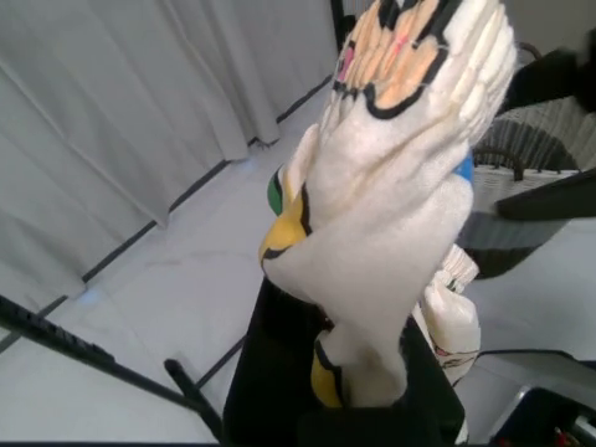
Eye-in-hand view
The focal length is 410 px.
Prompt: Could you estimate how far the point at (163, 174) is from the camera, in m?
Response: roughly 1.489 meters

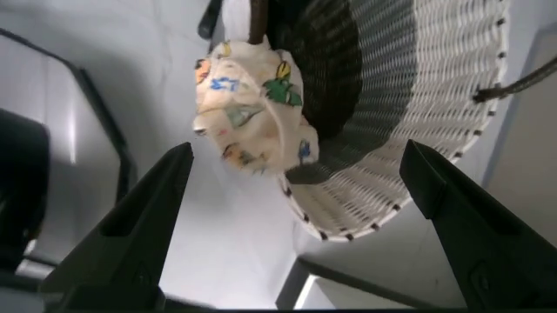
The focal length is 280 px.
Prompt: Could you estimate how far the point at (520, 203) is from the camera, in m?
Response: roughly 0.875 meters

